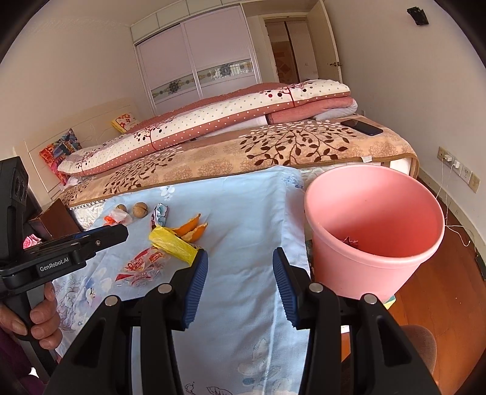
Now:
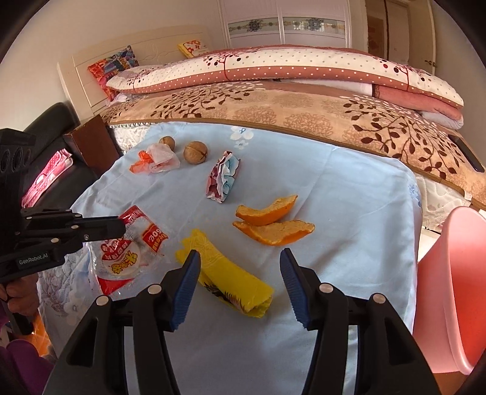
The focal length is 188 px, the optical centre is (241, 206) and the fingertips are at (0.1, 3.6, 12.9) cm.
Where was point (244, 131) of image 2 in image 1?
[168, 188]
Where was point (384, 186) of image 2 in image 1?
[262, 187]
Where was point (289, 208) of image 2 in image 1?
[195, 221]
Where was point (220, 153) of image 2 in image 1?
[156, 206]
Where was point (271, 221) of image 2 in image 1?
[186, 232]
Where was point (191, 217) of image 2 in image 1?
[145, 245]
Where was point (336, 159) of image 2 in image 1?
[227, 185]
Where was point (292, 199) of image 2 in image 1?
[197, 216]
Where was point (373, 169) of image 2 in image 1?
[254, 180]
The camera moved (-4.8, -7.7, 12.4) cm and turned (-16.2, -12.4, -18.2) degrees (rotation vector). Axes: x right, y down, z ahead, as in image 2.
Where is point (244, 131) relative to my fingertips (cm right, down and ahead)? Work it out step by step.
In image 1: (168, 188)
Lens distortion: too large to triangulate
Depth ≈ 29.7 cm
Right of the camera ≈ 0.5 cm
Down from the camera ≈ -12.6 cm
From the fingertips = (right, down, depth) − fingertips = (0.5, -12.6, 29.7) − (0.1, 3.6, 12.9) = (0.4, -16.2, 16.8) cm
Would the fingertips close on that exact spot? no
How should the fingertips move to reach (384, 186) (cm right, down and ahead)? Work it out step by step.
In image 1: (262, 187)
Lens distortion: too large to triangulate
Depth ≈ 18.8 cm
Right of the camera ≈ 18.3 cm
Down from the camera ≈ -2.6 cm
From the fingertips = (right, down, depth) − fingertips = (18.3, -2.6, 18.8) − (0.1, 3.6, 12.9) = (18.2, -6.2, 5.9) cm
Would the fingertips close on that exact spot? no
